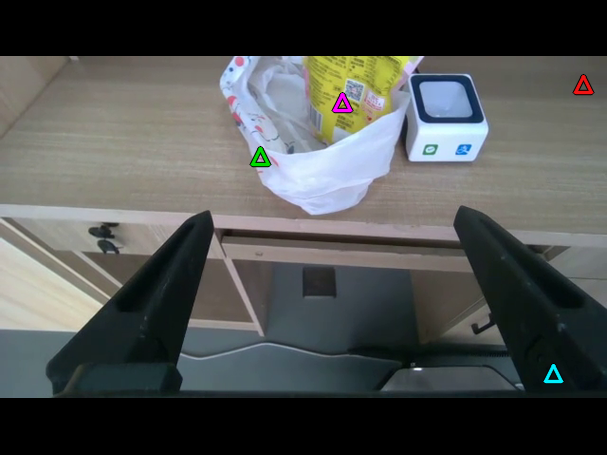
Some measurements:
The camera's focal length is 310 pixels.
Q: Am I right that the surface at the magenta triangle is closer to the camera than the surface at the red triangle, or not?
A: yep
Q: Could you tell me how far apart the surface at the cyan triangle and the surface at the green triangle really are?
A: 0.321 metres
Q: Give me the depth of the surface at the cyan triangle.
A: 0.075 metres
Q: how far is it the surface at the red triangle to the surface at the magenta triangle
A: 0.517 metres
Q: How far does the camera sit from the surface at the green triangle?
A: 0.350 metres
